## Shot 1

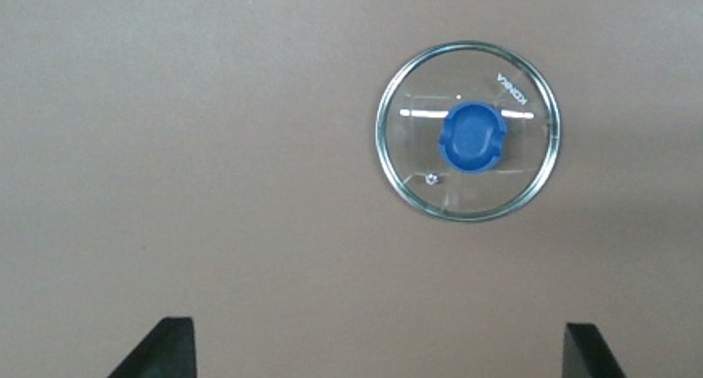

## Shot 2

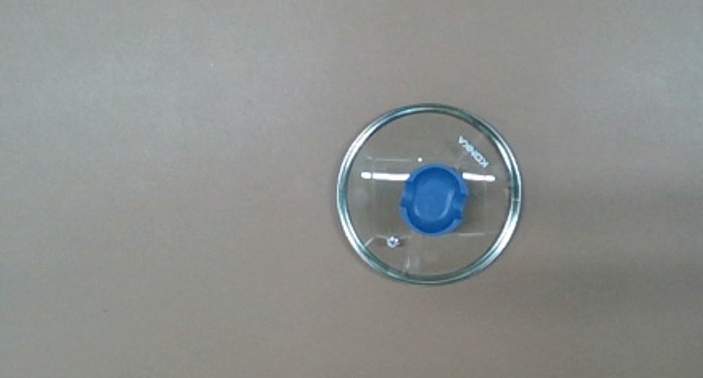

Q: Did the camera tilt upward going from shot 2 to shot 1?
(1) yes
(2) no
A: (2)
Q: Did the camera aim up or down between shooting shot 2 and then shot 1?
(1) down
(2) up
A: (1)
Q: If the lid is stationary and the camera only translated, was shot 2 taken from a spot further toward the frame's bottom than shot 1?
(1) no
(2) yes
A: (1)
